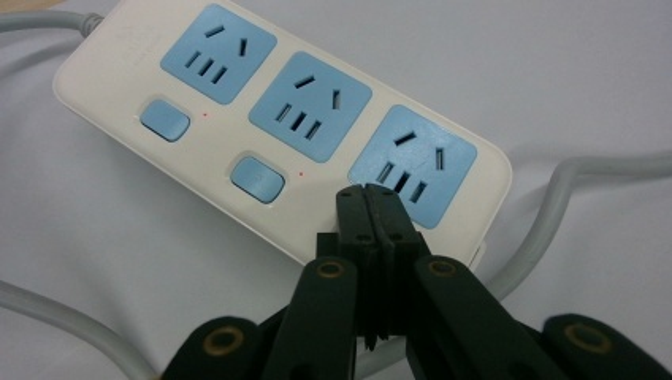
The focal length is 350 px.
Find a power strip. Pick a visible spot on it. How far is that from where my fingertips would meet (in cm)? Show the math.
Where the fingertips would meet: at (365, 213), depth: about 11.4 cm
Power strip: at (265, 122), depth: about 12.1 cm
Forward = object depth - fingertip depth = 12.1 - 11.4 = 0.7 cm
Right of the fingertips: about -3.4 cm
Down from the fingertips: about -3.1 cm
Distance = sqrt(forward^2 + right^2 + down^2) = sqrt(0.7^2 + (-3.4)^2 + (-3.1)^2) = 4.7 cm
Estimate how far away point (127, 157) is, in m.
0.151
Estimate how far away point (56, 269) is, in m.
0.139
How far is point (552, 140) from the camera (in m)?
0.150
